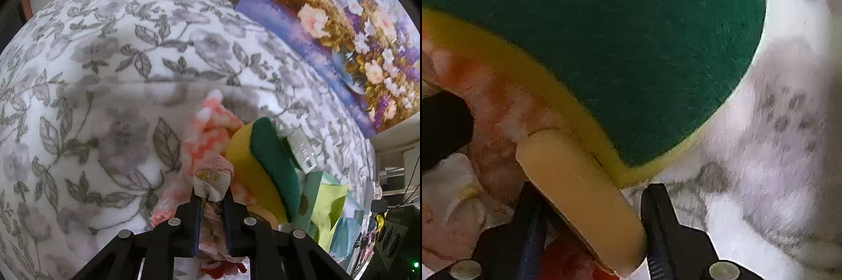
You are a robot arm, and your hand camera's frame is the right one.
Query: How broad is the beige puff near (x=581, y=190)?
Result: Probably around 0.015 metres.
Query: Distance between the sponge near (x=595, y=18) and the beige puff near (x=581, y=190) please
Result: About 0.045 metres.
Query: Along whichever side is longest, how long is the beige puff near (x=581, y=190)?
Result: I'd guess 0.044 metres.
